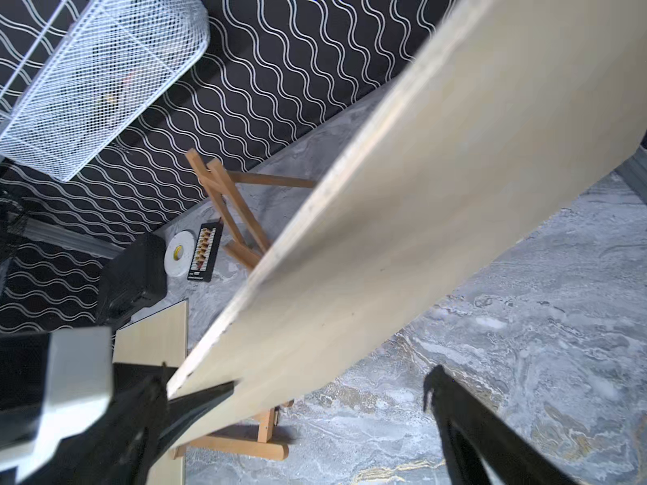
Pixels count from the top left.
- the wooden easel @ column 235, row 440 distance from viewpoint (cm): 46
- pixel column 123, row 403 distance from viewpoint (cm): 8
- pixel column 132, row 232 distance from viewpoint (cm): 83
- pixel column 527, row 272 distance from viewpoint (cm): 39
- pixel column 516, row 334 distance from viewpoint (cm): 38
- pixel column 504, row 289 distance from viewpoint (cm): 40
